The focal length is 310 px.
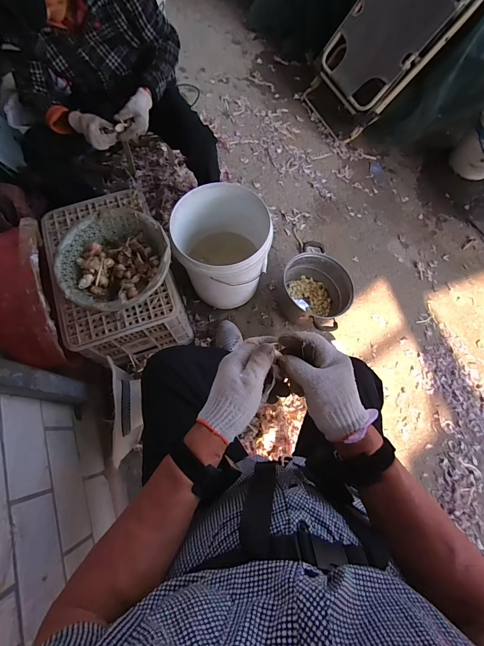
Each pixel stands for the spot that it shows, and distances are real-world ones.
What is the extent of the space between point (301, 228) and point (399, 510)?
146.0cm

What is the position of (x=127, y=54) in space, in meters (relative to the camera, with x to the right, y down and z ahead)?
(-0.397, -0.932, 1.065)

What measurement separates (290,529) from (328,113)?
2.865 meters

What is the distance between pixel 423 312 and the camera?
159.2 centimetres

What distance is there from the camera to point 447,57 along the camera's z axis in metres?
1.731

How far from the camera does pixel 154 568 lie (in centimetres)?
33.5

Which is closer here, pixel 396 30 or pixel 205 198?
pixel 205 198

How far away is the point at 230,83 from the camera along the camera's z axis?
220.2 cm

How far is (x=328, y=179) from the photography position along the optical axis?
1924 millimetres

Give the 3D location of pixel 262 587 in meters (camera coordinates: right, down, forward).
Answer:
(0.018, 0.232, 0.268)

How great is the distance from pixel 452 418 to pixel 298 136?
6.229 feet

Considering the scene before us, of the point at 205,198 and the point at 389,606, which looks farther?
the point at 205,198

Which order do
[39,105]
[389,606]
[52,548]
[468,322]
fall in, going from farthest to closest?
[468,322], [39,105], [52,548], [389,606]

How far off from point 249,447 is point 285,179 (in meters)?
1.481

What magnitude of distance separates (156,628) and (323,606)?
130mm

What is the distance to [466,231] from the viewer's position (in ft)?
6.767

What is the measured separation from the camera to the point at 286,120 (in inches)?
83.71

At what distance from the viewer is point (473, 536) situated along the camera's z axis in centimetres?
117.9

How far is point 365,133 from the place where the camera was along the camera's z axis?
7.050 feet

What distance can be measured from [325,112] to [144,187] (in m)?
1.717

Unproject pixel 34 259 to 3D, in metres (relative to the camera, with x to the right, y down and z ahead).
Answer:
(-0.554, -0.170, 0.817)

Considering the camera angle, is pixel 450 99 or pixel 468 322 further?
pixel 450 99

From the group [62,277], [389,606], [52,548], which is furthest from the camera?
[62,277]
